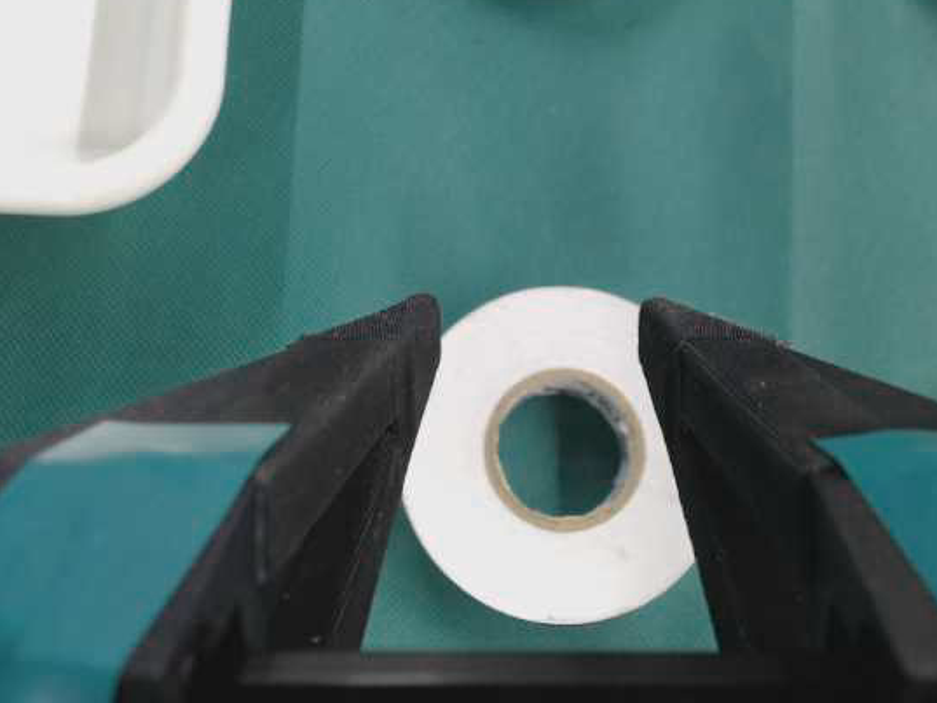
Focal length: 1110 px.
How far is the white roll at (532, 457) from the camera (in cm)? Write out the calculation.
Real size ≈ 7.5 cm
Endpoints: (497, 298), (570, 623)
Apparent size = √((570 − 497)² + (623 − 298)²) = 333 px
Distance from the camera = focal length × real size ÷ apparent size = 1110 × 7.5 ÷ 333 = 25.0 cm
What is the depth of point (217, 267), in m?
0.276
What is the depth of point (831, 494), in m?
0.086
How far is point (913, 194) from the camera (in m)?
0.296
